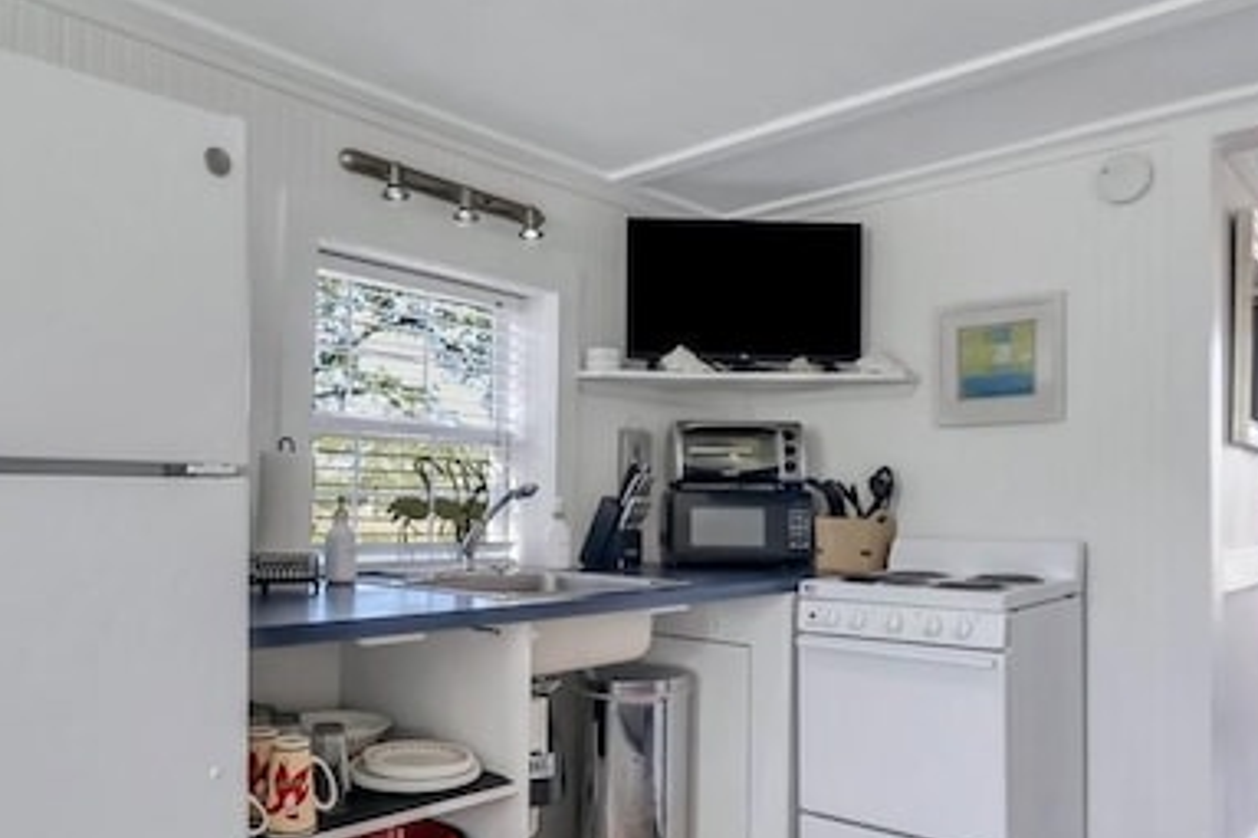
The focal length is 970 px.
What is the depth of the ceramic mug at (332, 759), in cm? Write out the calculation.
Opposite edges: (323, 720), (337, 807)
Real size ≈ 17.8 cm
Apparent size = √((337 - 323)² + (807 - 720)²) = 88 px
Depth = focal length × real size / apparent size = 970 × 17.8 / 88 = 196.2 cm
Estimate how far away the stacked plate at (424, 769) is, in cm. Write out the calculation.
Opposite edges: (351, 766), (482, 766)
Real size ≈ 26.7 cm
Apparent size = 482 - 351 = 131 px
Depth = focal length × real size / apparent size = 970 × 26.7 / 131 = 197.7 cm
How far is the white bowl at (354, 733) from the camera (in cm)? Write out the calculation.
Opposite edges: (300, 723), (392, 723)
Real size ≈ 20.0 cm
Apparent size = 392 - 300 = 92 px
Depth = focal length × real size / apparent size = 970 × 20.0 / 92 = 210.9 cm
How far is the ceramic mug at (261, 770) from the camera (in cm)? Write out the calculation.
Opposite edges: (270, 725), (255, 802)
Real size ≈ 13.6 cm
Apparent size = √((270 - 255)² + (802 - 725)²) = 78 px
Depth = focal length × real size / apparent size = 970 × 13.6 / 78 = 169.1 cm
